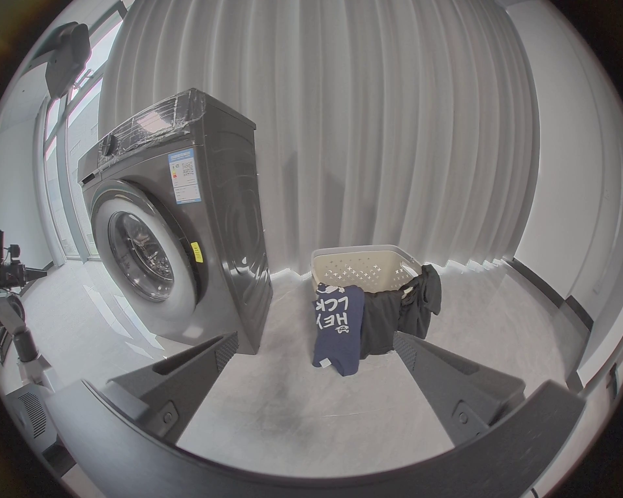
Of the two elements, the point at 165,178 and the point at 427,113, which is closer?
the point at 165,178

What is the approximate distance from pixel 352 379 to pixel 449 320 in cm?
60.5

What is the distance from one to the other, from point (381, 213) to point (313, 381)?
0.851m

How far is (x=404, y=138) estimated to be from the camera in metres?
0.738

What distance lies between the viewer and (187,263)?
1.126 feet

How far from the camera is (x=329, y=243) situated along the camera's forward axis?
3.356 ft

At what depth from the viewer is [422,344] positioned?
7.6 cm

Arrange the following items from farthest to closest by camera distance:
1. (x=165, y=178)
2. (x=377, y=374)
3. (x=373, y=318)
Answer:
(x=377, y=374), (x=373, y=318), (x=165, y=178)

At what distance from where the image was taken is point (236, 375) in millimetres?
519

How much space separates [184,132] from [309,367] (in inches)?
30.94

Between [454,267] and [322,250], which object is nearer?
[322,250]

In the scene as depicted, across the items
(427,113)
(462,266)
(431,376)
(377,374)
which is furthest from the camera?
(462,266)

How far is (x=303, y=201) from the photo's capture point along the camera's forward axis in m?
0.852

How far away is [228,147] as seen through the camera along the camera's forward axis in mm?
386

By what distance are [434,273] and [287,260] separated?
2.733ft

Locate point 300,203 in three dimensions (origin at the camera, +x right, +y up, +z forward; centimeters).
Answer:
(-5.6, 23.1, 84.6)

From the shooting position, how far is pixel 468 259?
104.6cm

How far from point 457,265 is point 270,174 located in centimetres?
150.8

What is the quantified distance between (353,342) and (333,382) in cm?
22.5

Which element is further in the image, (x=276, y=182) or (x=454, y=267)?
(x=454, y=267)

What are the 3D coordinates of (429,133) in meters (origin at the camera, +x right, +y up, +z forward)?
(0.636, 0.620, 0.688)

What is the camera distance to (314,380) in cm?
52.0

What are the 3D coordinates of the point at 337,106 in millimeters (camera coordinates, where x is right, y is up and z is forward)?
(122, 673, 656)
